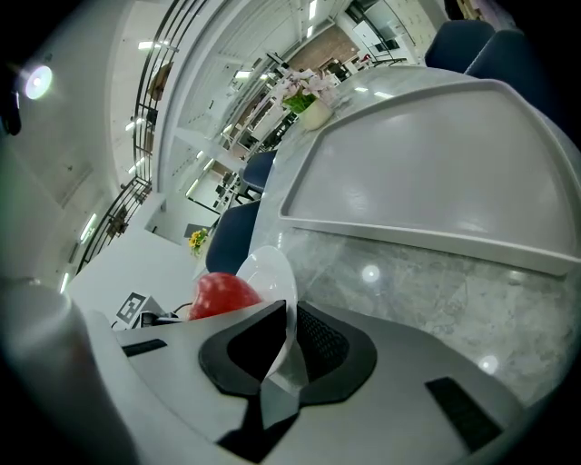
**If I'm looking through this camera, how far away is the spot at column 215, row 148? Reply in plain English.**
Roughly 92.8 inches from the viewpoint.

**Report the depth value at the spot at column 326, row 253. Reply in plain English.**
Approximately 7.1 inches.

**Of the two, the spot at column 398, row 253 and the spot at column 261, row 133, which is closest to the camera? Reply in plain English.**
The closer one is the spot at column 398, row 253.

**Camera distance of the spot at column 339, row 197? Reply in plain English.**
That's 7.3 inches.

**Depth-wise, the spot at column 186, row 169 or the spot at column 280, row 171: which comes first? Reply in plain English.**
Pretty sure it's the spot at column 280, row 171.

